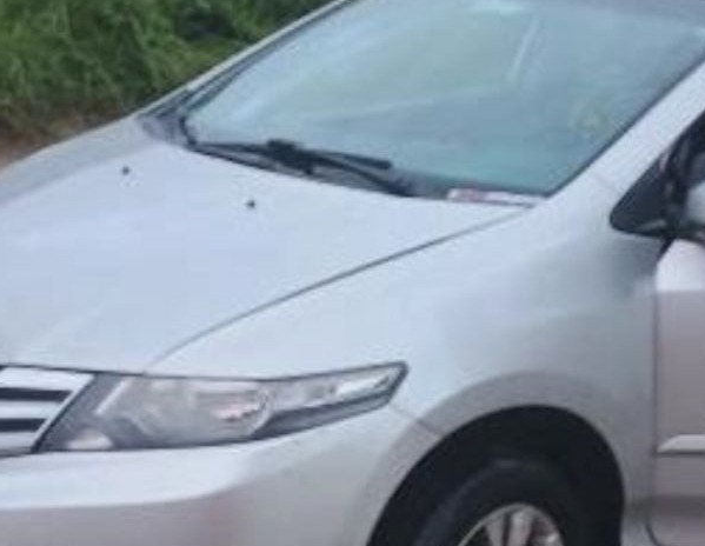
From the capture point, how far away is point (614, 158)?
5.92 meters

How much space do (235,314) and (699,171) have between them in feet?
3.81

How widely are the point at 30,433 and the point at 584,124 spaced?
4.94 ft

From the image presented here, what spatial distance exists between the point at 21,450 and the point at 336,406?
62 cm

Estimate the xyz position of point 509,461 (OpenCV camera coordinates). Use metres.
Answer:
(0.32, 0.39, 5.67)

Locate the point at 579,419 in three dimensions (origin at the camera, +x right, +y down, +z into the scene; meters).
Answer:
(0.48, 0.31, 5.74)

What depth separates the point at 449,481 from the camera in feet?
18.3

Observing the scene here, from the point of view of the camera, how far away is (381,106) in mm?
6500

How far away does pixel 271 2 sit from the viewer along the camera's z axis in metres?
12.9

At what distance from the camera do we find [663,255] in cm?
584

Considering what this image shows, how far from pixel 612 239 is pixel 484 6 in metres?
1.16

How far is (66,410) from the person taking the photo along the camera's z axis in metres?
5.35

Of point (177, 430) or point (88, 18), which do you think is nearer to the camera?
point (177, 430)

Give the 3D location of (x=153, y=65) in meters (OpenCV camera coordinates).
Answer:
(-0.88, -0.91, 12.12)

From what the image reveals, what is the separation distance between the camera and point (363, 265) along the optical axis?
18.3ft

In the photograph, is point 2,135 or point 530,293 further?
point 2,135

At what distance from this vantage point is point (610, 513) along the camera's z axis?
594 centimetres

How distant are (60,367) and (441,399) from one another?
756mm

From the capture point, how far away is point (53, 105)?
38.8 feet

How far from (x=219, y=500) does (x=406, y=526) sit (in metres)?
0.47
